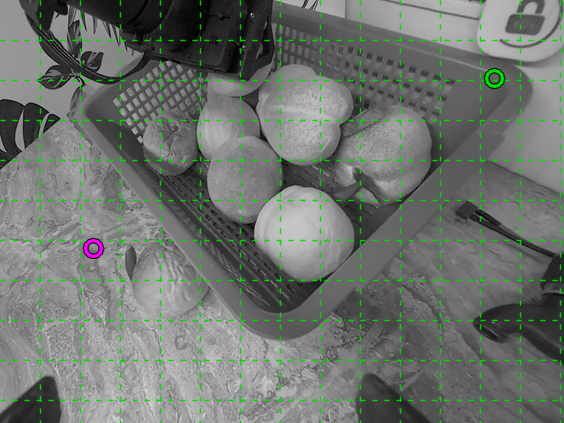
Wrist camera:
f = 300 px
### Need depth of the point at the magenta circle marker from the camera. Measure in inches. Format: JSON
{"answer_in": 13.3}

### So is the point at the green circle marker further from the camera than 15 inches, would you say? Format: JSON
{"answer": false}

